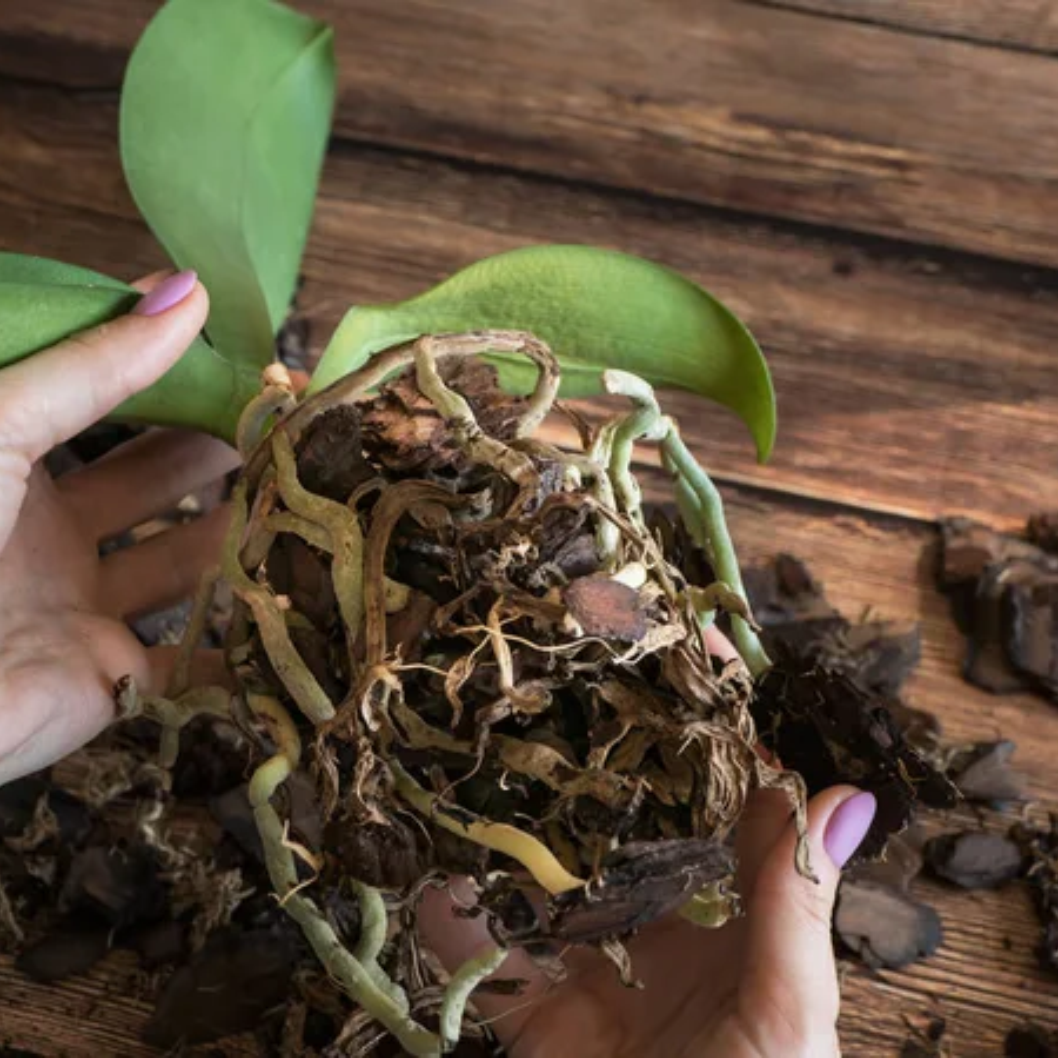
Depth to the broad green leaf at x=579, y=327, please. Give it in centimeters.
Roughly 41.4 cm.
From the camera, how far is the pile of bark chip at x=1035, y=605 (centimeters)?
Maybe 47.1 cm.
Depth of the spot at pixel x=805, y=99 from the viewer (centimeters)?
Its depth is about 51.8 cm.
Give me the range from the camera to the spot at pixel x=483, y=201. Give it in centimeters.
Looks like 51.0 cm.
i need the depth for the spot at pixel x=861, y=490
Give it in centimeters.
The spot at pixel x=861, y=490 sits about 49.0 cm away.
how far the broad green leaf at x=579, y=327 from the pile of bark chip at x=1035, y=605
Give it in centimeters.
About 13.4 cm, straight-line.
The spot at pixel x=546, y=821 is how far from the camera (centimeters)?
It's about 35.6 cm away.
